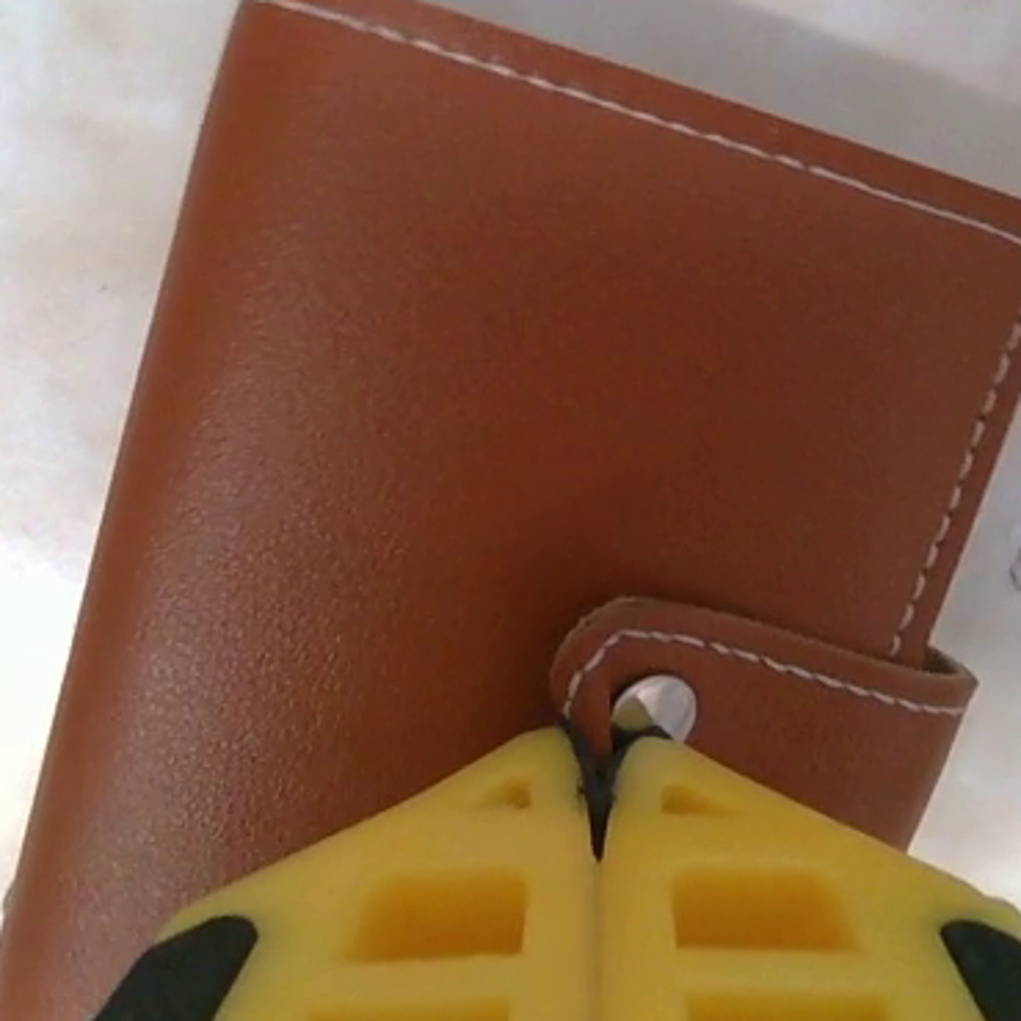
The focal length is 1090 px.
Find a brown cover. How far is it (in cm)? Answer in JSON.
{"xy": [531, 335], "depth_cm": 8.9}
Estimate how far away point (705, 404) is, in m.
0.091
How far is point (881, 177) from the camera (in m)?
0.089
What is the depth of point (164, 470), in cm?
9.0
